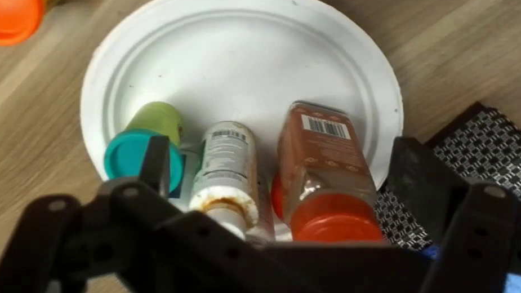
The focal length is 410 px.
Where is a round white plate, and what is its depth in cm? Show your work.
Position in the image: (235, 48)
Opposite edges: (84, 78), (398, 87)
Size in pixels = √((398 - 84)² + (87 - 78)²) = 314 px
Real size ≈ 20.1 cm
Distance = focal length × real size / size in pixels = 410 × 20.1 / 314 = 26.2 cm
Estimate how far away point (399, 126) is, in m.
0.268
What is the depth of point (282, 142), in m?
0.286
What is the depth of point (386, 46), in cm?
26.5
